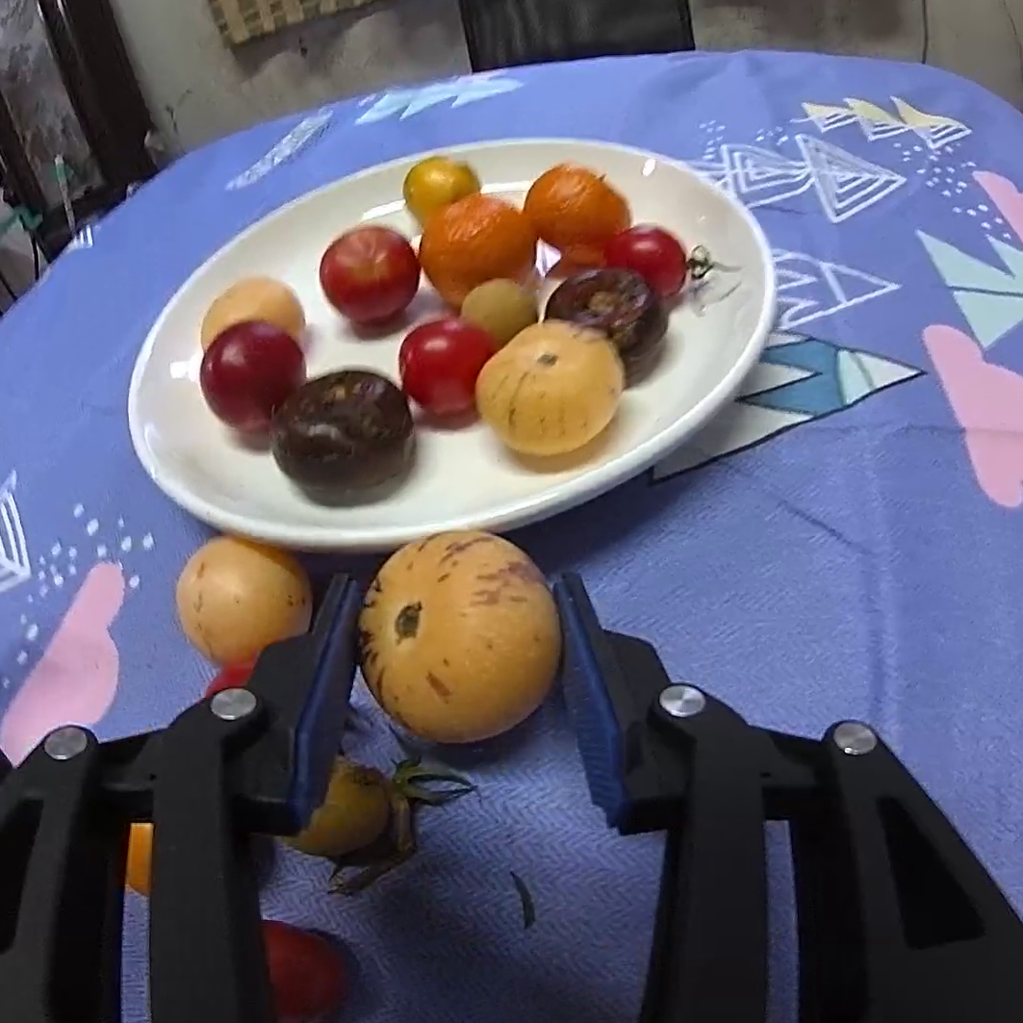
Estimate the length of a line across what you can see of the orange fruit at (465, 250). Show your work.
Physical span ≈ 4.4 cm
Edges: (423, 268), (529, 223)
Span in pixels = √((529 − 423)² + (268 − 223)²) = 115 px
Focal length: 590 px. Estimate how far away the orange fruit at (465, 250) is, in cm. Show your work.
Depth = focal length × physical span ÷ span in pixels = 590 × 4.4 ÷ 115 = 22.6 cm
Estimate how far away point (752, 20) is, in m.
0.919
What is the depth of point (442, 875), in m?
0.107
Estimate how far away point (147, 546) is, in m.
0.200
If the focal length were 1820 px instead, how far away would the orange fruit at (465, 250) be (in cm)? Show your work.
Depth = focal length × physical span ÷ span in pixels = 1820 × 4.4 ÷ 115 = 69.6 cm
